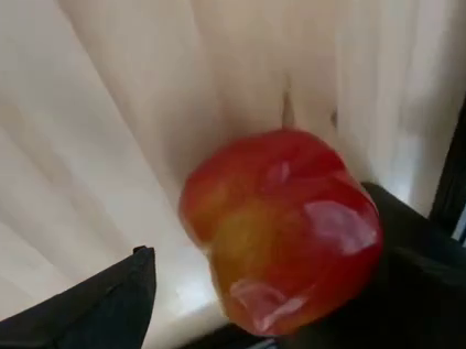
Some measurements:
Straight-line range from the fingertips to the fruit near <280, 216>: 1.9 centimetres.
